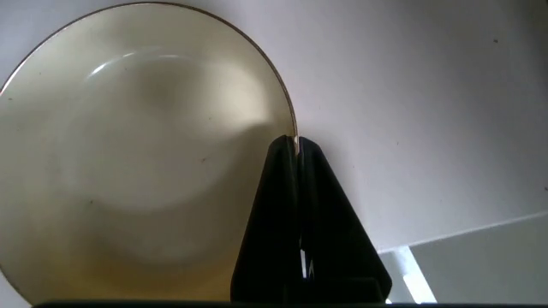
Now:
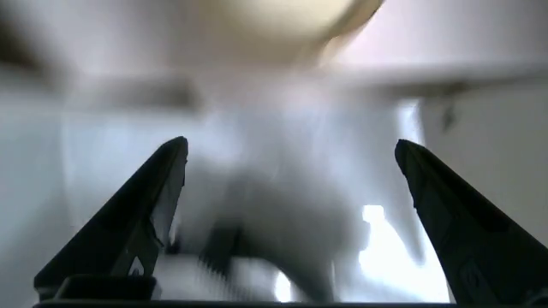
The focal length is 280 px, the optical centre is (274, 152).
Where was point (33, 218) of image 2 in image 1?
out of view
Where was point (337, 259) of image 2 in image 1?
out of view
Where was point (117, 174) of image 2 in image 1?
out of view
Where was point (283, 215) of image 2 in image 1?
out of view
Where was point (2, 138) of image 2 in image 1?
out of view
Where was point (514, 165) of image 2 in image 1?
out of view
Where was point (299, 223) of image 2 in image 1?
out of view
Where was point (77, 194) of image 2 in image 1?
out of view
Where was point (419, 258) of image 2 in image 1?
out of view
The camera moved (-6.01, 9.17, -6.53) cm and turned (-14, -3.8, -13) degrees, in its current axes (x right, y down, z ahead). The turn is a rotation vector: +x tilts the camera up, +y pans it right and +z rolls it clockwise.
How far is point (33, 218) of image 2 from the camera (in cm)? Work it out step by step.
In image 1: out of view, so can't triangulate
Depth by eye: about 62.6 cm
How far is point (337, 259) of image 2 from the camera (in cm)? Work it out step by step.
In image 1: out of view, so can't triangulate
Depth by eye: about 66.2 cm
